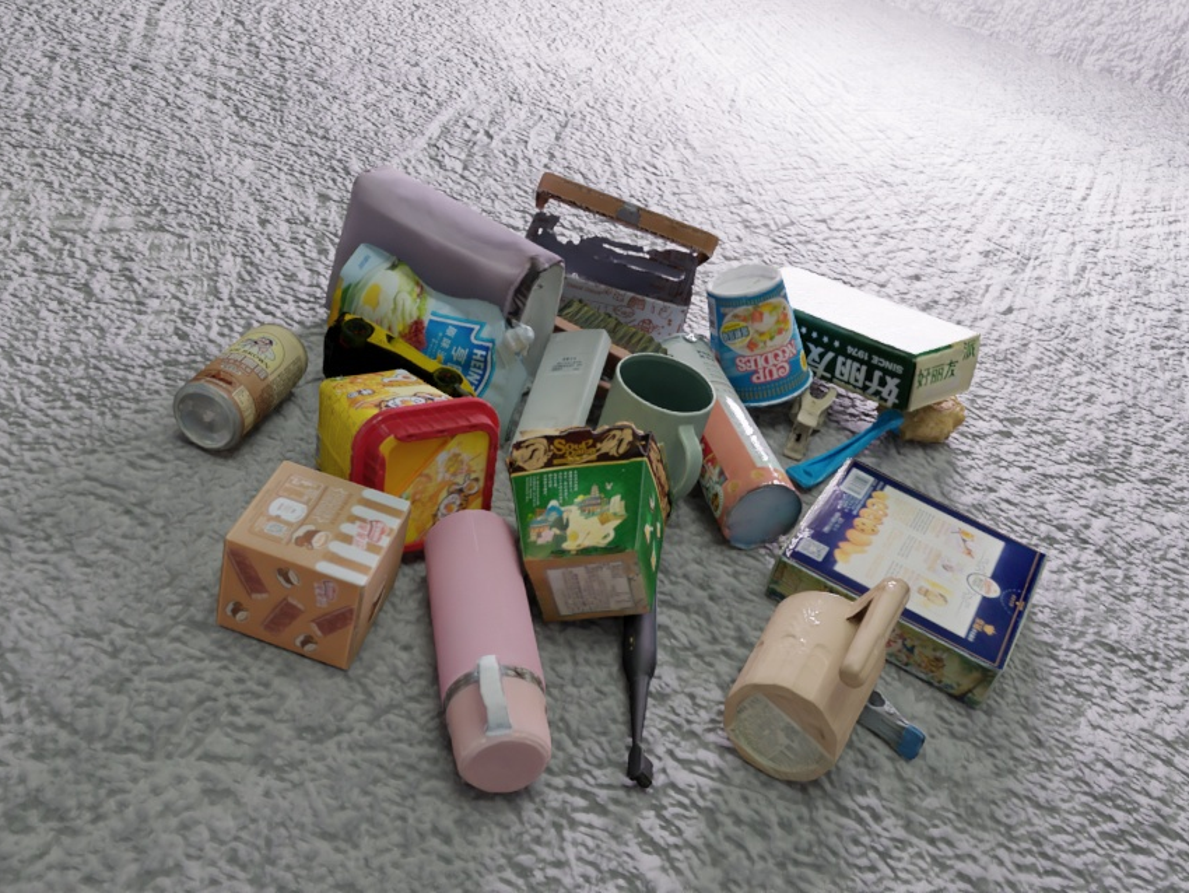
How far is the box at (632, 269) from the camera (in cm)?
124.3
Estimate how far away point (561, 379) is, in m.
1.06
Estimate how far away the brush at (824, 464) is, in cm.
120.0
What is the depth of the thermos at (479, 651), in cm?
82.4
